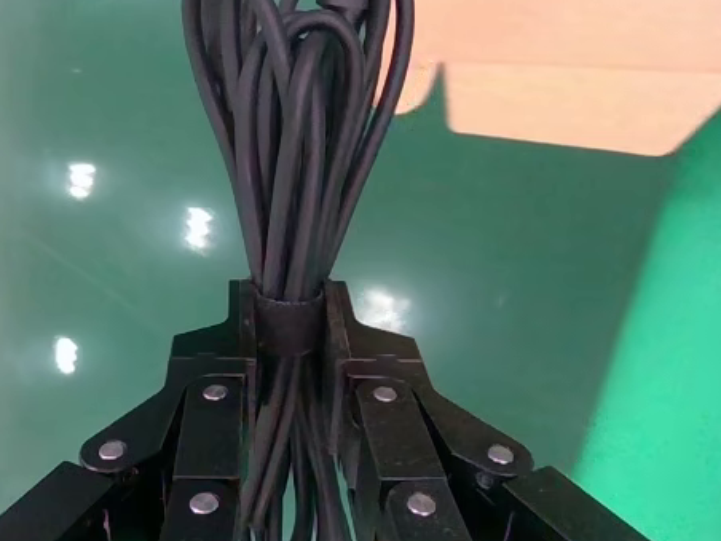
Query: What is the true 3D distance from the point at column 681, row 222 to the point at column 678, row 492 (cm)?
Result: Close to 15.6 cm.
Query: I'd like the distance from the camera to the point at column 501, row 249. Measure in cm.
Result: It's about 49.1 cm away.
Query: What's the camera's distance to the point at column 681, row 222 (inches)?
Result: Around 16.6 in.
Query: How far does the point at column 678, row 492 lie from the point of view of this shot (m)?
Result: I'd say 0.430 m.
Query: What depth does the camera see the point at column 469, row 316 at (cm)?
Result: About 51.1 cm from the camera.
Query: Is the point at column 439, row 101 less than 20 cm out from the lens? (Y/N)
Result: N.
